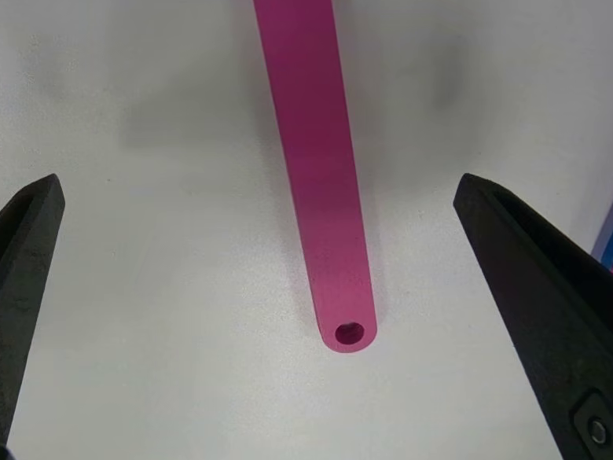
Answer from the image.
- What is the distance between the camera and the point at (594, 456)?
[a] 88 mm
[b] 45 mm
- [a]
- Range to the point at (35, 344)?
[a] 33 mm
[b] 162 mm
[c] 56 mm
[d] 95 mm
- [b]
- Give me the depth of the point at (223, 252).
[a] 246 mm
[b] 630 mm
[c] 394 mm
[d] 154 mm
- [d]
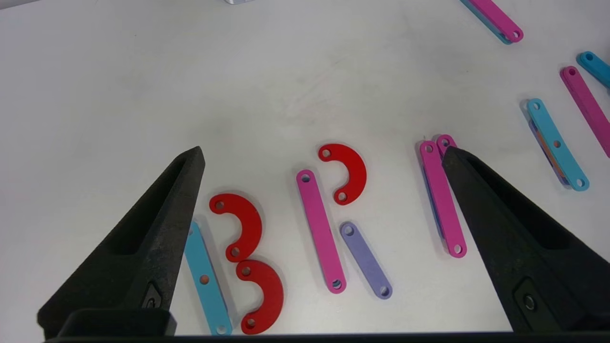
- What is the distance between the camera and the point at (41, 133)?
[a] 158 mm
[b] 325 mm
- [b]
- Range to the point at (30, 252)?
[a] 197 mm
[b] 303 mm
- [b]
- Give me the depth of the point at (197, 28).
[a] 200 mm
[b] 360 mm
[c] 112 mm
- [b]
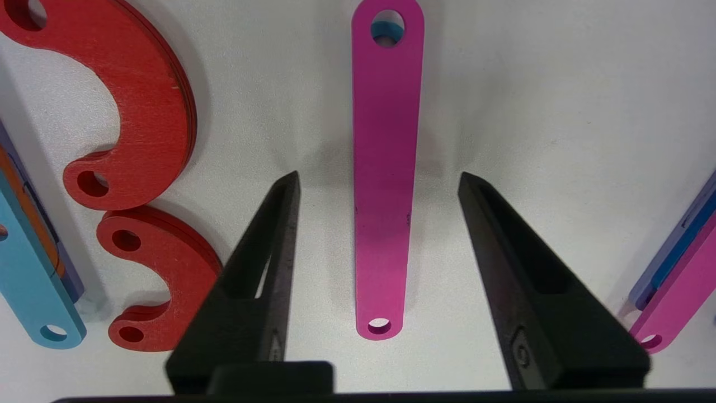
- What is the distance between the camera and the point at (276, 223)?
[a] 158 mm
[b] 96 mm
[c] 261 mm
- [b]
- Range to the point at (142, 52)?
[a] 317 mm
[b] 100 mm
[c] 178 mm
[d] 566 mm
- [b]
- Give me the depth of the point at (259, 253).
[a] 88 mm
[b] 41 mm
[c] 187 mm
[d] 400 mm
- [a]
